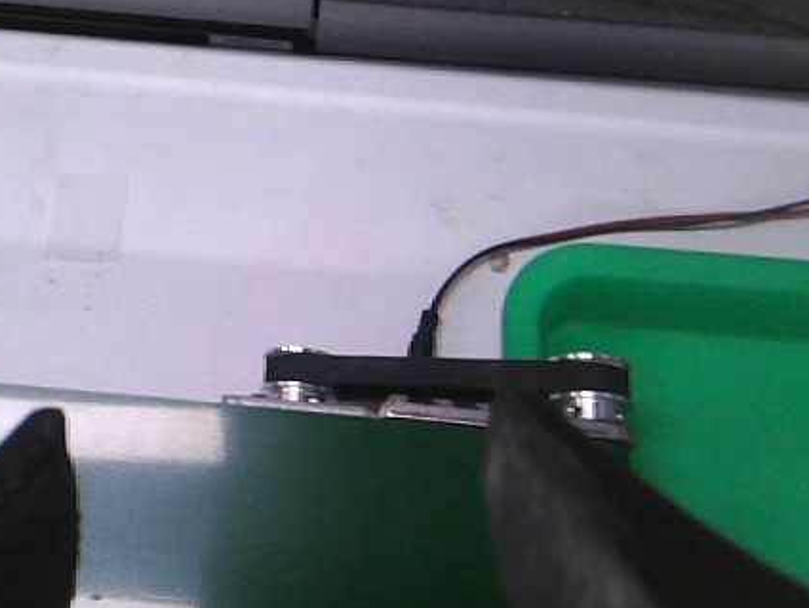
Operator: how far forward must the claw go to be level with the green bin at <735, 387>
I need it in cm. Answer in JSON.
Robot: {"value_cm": 21.9}
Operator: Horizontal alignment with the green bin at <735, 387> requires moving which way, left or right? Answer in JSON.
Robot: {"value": "right"}
